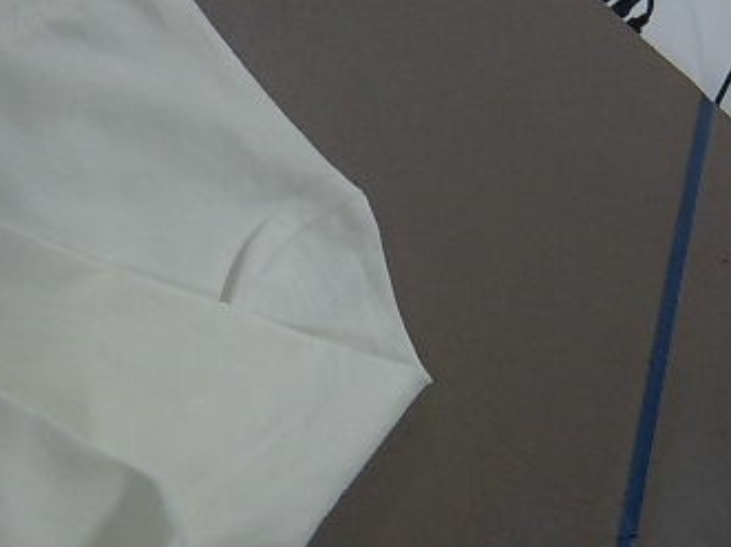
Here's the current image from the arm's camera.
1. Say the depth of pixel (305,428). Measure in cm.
32.6 centimetres.
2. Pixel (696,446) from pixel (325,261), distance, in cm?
20.1 centimetres.
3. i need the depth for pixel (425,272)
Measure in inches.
14.7 inches.
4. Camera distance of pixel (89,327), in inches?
11.3 inches.
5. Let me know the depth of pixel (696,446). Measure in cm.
44.9 centimetres.
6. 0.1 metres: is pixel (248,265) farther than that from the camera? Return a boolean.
True
